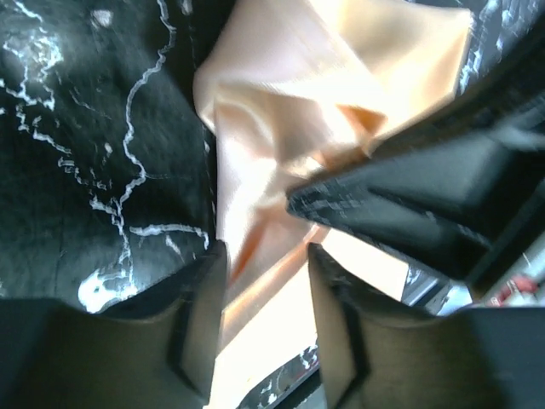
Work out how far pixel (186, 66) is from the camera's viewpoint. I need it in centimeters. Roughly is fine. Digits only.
12
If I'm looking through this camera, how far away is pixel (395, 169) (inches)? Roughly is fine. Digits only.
5
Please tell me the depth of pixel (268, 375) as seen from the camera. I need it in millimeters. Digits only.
256
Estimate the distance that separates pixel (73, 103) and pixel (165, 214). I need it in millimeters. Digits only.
54
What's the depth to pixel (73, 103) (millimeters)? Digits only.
102
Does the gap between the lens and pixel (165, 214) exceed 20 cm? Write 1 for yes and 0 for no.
0
